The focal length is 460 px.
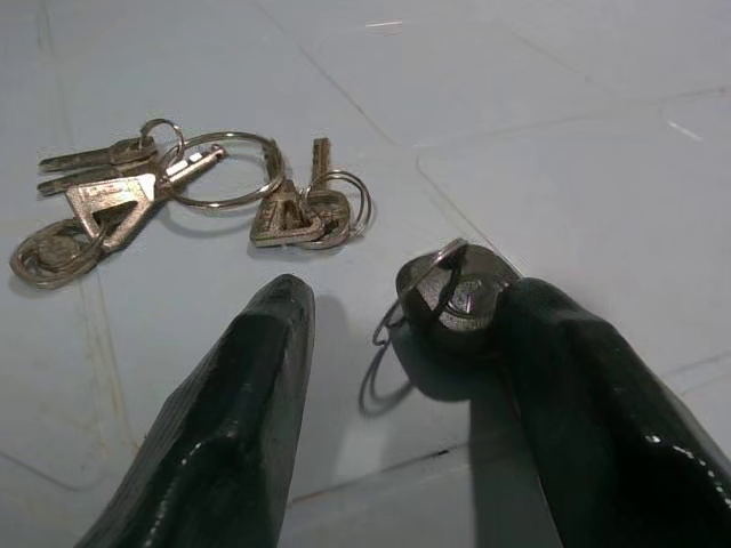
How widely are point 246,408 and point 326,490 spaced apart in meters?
0.036

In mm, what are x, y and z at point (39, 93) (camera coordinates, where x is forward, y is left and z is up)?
(193, 135, 73)

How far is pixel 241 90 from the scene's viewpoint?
0.194 m

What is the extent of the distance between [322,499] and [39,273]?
9.7 cm

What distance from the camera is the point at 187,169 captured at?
0.152 meters

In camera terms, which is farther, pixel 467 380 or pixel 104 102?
pixel 104 102

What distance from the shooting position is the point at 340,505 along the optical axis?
8.6 cm

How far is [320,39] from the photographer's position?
0.755ft

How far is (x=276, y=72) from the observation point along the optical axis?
205 mm

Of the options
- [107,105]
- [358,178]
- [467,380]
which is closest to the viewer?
[467,380]

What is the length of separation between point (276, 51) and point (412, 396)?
184 millimetres

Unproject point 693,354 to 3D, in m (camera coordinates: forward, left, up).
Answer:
(0.109, -0.078, -0.020)

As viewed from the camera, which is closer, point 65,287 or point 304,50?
point 65,287

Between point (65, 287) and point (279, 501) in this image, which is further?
point (65, 287)

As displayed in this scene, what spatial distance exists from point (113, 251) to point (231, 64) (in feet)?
0.393

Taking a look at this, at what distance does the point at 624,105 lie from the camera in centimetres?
19.1

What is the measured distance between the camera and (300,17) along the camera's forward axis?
24.7 centimetres

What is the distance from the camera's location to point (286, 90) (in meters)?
0.194

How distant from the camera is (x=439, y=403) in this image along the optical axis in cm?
10.0

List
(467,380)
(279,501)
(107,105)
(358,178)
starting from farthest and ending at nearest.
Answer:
1. (107,105)
2. (358,178)
3. (467,380)
4. (279,501)

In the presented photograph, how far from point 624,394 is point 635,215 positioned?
100 mm

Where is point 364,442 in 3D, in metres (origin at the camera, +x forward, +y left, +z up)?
(0.095, 0.000, -0.035)

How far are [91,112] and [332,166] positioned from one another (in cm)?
10.2
